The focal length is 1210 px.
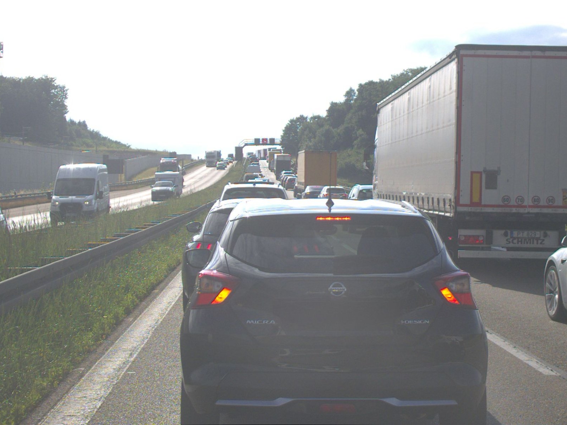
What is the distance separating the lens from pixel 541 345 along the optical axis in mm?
12064

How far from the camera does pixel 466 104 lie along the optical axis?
20868 mm

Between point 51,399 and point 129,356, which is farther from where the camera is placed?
point 129,356

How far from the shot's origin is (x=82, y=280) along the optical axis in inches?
560

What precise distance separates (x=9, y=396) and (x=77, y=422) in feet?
2.29

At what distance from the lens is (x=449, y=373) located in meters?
6.52

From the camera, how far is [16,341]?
9037mm

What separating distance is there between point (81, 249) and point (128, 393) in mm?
7486

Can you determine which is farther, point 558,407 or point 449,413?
point 558,407

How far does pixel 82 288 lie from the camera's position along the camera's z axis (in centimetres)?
1406

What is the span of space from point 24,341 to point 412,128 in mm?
20096

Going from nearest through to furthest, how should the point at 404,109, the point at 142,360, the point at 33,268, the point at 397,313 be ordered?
the point at 397,313, the point at 142,360, the point at 33,268, the point at 404,109

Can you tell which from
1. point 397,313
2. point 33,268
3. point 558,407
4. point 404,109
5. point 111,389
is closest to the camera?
point 397,313

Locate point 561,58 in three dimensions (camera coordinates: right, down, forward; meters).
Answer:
(4.75, -2.61, 20.84)

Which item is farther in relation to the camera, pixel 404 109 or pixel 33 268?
pixel 404 109

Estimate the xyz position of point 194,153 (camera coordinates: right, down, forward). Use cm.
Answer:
(-48, -32, 656)

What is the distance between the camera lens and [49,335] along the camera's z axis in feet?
33.8

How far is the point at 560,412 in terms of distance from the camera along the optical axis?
27.8 ft

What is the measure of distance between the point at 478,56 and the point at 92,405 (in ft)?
45.2

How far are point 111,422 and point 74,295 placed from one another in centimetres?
376

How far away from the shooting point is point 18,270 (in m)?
11.8

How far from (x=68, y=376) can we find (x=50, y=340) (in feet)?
1.55

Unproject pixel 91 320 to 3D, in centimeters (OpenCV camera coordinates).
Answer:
(-199, 112, 1261)
